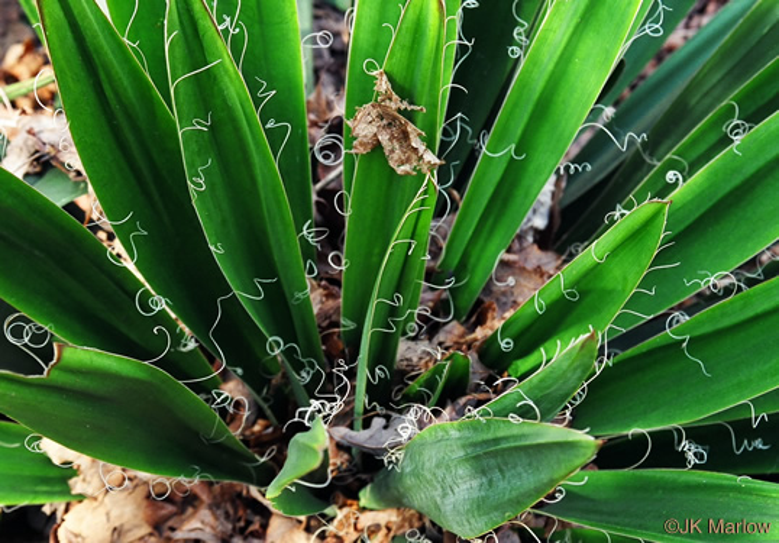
Prompt: Quick one: is the sword-shaped leaf located at <479, 471> under 3 cm wide?
Response: no

Prompt: The broad green blade located at <393, 303> width, in centimetres? Round it.
Response: About 3 cm.

Prompt: In the actual world, the sword-shaped leaf located at <479, 471> is how far from the broad green blade located at <393, 303>, in centimetres? Round it.
Response: Around 15 cm, point to point.

